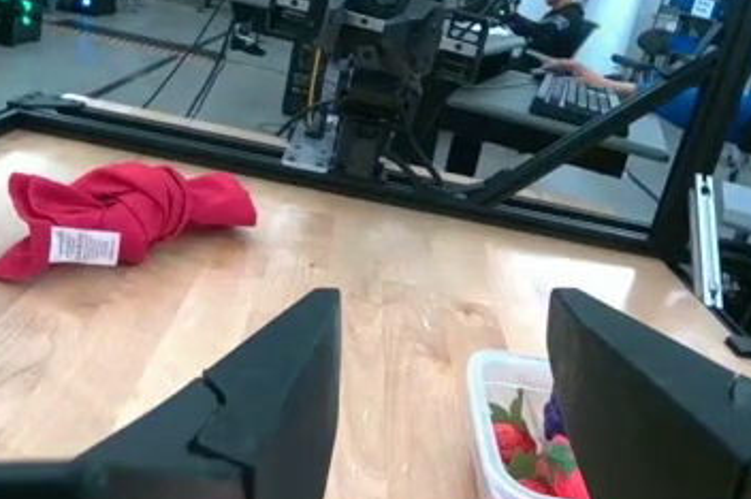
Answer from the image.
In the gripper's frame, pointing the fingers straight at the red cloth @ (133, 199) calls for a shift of 0.199 m left and 0.114 m down.
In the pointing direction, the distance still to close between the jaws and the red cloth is 0.383 m.
